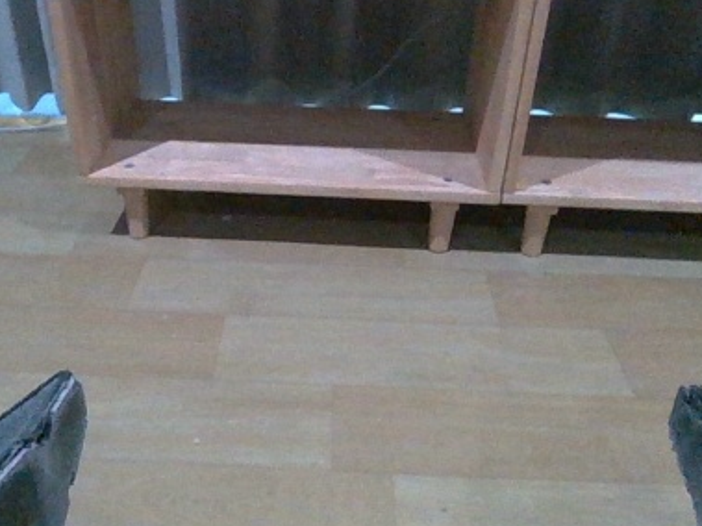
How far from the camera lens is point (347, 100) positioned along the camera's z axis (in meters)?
1.363

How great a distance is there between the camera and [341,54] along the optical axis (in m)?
1.312

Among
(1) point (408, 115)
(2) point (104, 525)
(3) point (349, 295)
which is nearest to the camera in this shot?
(2) point (104, 525)

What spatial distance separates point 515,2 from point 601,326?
1.397 ft

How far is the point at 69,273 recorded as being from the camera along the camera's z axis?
3.329 ft

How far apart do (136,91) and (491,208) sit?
0.611m

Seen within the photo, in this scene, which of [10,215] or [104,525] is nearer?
[104,525]

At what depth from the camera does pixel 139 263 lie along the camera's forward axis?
1040 millimetres

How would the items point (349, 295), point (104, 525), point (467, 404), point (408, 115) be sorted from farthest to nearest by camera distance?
point (408, 115) → point (349, 295) → point (467, 404) → point (104, 525)

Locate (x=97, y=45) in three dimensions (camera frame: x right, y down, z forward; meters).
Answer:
(-0.361, -0.309, 1.025)

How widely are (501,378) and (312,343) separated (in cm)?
23.0

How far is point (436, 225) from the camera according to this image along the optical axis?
109.0 cm

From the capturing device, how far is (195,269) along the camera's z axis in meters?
1.033

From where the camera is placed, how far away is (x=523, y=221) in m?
1.177

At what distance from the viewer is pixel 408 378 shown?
87.6 centimetres

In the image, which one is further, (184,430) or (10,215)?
(10,215)

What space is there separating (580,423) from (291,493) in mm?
332

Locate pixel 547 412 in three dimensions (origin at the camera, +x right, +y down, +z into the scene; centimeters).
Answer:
(22.0, 16.7, 84.6)

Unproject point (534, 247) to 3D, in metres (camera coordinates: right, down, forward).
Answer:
(0.267, -0.023, 1.096)

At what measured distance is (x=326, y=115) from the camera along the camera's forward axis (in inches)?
49.67

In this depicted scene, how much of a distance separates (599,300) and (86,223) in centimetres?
76.1

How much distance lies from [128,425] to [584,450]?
1.602 ft
